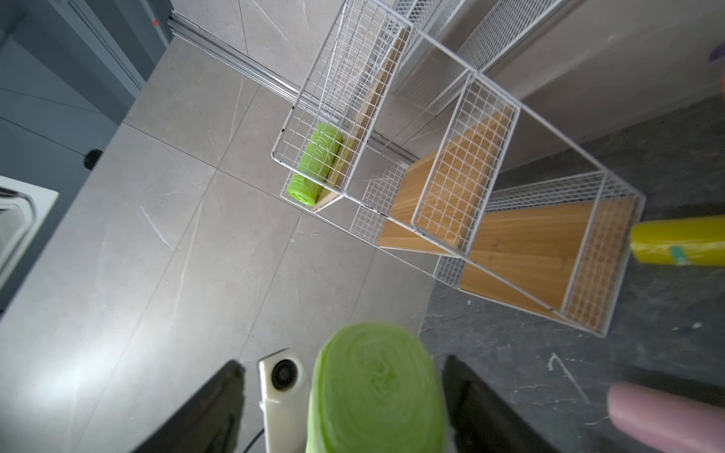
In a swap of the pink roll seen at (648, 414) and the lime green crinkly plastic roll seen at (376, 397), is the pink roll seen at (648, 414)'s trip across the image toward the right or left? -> Left
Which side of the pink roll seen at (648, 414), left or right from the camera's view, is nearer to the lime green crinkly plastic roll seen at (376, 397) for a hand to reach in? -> Left
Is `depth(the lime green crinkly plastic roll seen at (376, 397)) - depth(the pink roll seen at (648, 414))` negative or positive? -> Negative
